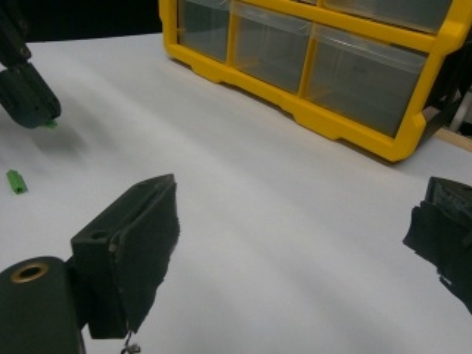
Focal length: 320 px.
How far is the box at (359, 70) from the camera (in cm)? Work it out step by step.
True size: about 7.8 cm
Edge pixels: (342, 114), (371, 40)
Apparent size = sqrt((371 - 342)^2 + (114 - 40)^2) = 79 px
Distance = focal length * true size / apparent size = 320 * 7.8 / 79 = 31.6 cm
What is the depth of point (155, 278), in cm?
8.1
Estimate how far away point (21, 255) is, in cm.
18.5
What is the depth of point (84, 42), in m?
0.518
